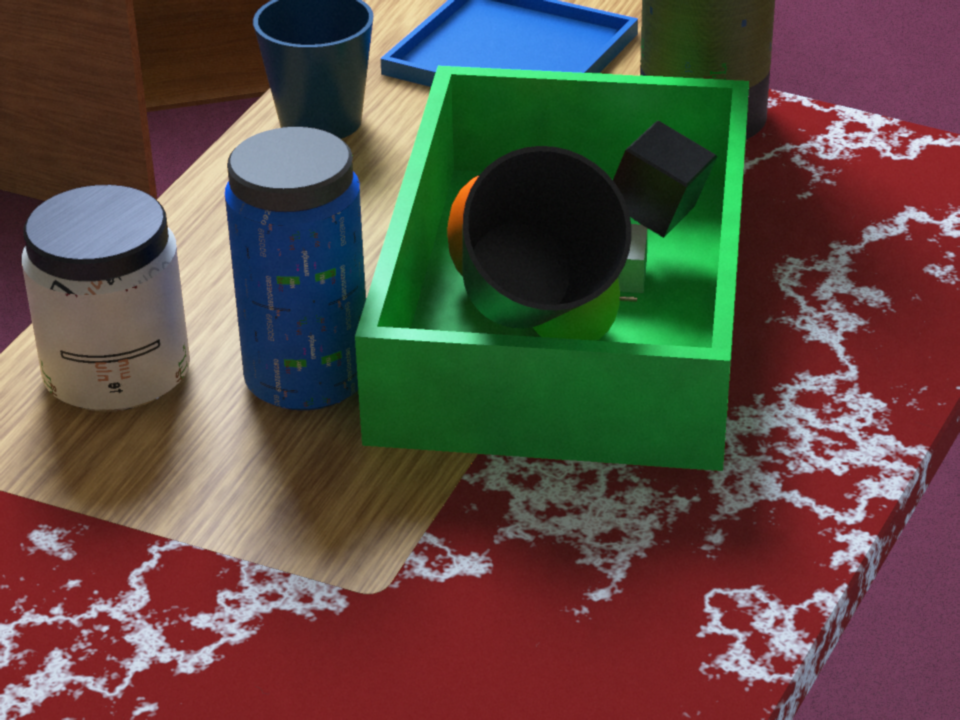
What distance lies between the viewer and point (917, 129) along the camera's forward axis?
1.46 metres

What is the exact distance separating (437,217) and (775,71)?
166.7 centimetres

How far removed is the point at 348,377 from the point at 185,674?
22.7 centimetres

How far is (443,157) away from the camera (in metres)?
1.37

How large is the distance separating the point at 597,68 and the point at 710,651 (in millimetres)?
582

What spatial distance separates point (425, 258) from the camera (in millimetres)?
1324

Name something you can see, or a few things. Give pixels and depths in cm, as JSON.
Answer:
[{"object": "jar", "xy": [105, 298], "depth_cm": 117.5}]

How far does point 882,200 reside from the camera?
1393 millimetres

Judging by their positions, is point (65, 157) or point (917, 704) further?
point (65, 157)

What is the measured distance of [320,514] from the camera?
1.15 m

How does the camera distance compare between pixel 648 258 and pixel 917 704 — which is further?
pixel 917 704

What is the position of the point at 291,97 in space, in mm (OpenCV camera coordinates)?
(-126, -175, 1441)

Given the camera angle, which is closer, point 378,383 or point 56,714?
point 56,714

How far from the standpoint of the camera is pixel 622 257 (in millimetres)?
1142

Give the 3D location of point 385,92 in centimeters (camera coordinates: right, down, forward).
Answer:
(-6.7, -18.8, 151.8)

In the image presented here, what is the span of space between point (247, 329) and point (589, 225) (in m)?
0.20

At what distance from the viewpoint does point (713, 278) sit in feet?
4.33

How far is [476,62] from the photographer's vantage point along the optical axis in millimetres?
1544
